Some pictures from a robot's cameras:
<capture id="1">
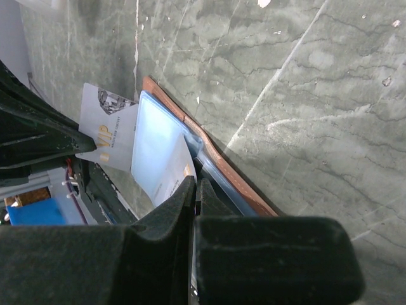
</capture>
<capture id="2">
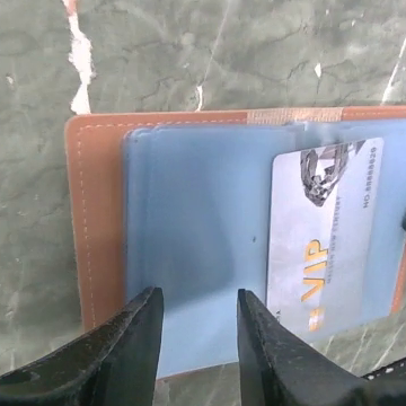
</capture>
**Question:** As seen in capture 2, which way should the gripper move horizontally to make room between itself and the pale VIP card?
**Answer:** left

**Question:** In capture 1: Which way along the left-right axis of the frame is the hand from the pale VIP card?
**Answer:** right

